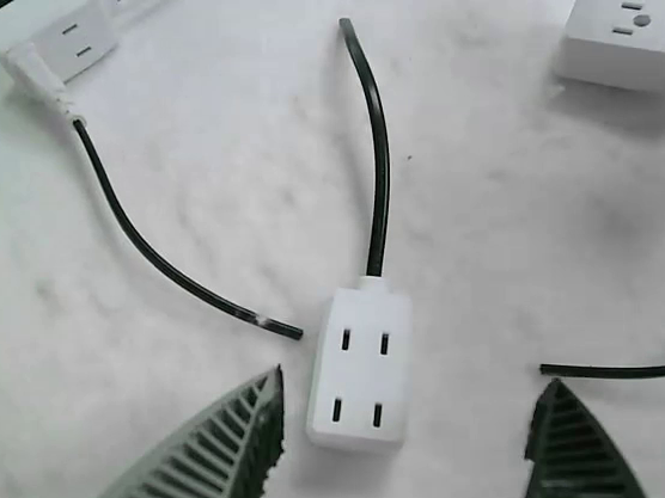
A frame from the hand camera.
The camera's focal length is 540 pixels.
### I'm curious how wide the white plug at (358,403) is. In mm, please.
about 28mm

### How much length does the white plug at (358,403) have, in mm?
about 57mm

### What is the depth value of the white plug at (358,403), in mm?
about 160mm

